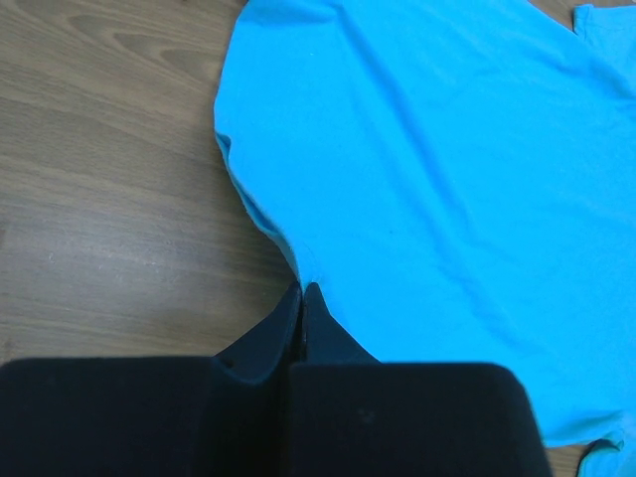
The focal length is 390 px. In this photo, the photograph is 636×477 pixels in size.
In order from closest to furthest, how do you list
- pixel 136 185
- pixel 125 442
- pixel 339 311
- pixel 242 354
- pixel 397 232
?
pixel 125 442 < pixel 242 354 < pixel 136 185 < pixel 339 311 < pixel 397 232

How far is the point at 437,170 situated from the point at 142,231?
0.219 meters

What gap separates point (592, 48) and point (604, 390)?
0.353 metres

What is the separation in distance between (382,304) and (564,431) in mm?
198

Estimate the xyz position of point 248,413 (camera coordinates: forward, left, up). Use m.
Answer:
(0.049, 0.009, -0.021)

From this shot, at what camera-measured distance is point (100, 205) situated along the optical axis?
215 mm

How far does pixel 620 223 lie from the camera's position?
397 millimetres

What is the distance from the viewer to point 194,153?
23.9cm

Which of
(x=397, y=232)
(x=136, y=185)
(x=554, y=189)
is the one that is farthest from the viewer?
(x=554, y=189)

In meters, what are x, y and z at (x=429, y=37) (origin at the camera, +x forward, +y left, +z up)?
(0.331, -0.094, 0.177)

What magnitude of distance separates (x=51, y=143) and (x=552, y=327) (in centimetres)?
39.0

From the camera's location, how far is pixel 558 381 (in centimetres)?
32.5

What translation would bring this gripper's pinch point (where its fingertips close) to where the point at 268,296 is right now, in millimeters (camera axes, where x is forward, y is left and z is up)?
(95, 26, -15)

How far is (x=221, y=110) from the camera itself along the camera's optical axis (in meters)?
0.248

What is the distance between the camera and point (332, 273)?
0.853ft

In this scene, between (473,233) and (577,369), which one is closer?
(473,233)

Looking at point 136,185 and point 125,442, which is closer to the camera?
point 125,442

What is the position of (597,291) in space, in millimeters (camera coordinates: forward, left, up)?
(366, -263, -46)

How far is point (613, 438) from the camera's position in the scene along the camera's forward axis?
339 millimetres

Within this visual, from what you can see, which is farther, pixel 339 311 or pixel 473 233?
pixel 473 233

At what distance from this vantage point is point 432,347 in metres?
0.283

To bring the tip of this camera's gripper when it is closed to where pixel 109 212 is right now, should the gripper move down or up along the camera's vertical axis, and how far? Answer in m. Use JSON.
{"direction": "up", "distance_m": 0.036}

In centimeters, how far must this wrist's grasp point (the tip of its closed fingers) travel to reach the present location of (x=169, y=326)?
10.9

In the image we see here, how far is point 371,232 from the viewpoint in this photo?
27.7 centimetres

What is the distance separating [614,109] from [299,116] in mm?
373

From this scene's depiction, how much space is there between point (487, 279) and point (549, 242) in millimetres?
87

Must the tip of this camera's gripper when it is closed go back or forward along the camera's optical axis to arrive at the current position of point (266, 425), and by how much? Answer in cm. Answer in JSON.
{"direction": "back", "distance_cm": 9.6}
